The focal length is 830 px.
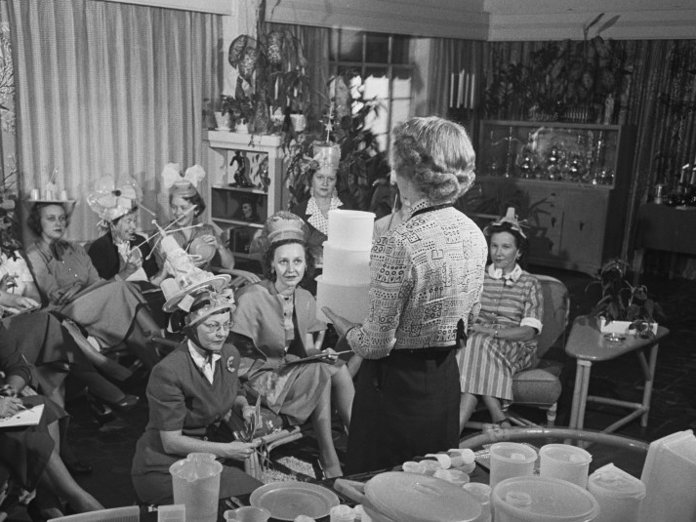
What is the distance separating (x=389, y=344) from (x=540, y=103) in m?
6.92

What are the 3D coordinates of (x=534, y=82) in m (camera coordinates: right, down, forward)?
(1.91, -1.83, 8.67)

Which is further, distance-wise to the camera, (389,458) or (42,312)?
(42,312)

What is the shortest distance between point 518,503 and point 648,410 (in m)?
3.45

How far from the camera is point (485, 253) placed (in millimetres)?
2374

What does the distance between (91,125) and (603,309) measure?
3210mm

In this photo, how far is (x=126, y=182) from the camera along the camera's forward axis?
15.8ft

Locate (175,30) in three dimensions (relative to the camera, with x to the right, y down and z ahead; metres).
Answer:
(-1.17, -1.56, 5.62)

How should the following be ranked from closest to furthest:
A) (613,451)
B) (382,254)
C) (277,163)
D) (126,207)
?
(382,254) < (613,451) < (126,207) < (277,163)

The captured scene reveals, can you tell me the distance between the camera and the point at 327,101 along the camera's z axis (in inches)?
280

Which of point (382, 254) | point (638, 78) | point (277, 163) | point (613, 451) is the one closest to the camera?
point (382, 254)

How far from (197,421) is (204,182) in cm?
356

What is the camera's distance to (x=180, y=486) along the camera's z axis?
1753 mm

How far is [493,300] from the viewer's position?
13.7ft

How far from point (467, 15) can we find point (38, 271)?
5598 mm

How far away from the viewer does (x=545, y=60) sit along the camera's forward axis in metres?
8.48

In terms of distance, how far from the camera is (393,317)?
7.17ft

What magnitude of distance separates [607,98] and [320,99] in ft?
9.69

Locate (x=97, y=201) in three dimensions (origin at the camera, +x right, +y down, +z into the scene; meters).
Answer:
(-1.43, -0.34, 4.69)

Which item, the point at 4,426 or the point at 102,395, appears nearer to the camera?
the point at 4,426

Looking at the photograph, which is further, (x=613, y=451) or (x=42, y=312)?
(x=42, y=312)

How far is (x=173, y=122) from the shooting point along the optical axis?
18.8ft

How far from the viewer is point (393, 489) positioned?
4.21 ft
